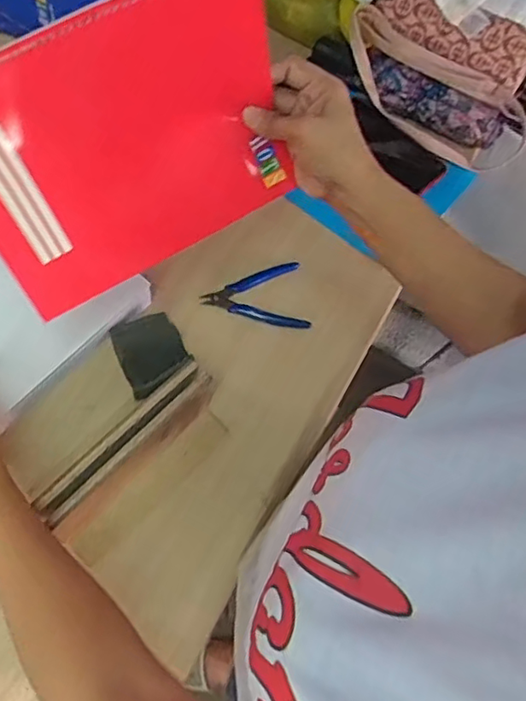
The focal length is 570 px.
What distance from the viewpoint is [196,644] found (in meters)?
0.56

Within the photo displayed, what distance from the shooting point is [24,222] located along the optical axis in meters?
0.41

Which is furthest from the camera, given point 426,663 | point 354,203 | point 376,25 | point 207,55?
point 376,25

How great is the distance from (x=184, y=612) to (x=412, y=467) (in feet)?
1.28

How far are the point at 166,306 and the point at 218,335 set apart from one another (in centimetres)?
7.0

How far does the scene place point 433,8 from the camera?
31.12 inches

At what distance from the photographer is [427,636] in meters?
0.22

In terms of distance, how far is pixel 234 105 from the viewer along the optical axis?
446 mm

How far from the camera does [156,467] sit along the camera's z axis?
0.58m

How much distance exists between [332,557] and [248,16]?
0.34 meters

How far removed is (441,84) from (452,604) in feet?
2.58

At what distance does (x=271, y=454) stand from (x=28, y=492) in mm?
261

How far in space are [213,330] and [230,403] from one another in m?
0.09

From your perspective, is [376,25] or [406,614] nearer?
[406,614]

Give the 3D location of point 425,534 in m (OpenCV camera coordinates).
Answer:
(0.062, 0.073, 0.245)

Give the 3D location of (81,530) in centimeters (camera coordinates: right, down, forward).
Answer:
(-18.0, 17.6, 54.8)

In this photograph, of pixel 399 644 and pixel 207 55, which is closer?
pixel 399 644

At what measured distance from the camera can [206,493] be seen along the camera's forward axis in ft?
1.96

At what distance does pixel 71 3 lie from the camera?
700 millimetres

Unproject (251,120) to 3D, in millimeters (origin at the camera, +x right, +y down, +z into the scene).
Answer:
(-12, -184, 457)

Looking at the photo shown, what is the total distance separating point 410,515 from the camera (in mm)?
253

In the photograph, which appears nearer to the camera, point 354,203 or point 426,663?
point 426,663

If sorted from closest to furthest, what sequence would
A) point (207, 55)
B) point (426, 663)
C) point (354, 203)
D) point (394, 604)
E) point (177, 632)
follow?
point (426, 663), point (394, 604), point (207, 55), point (354, 203), point (177, 632)
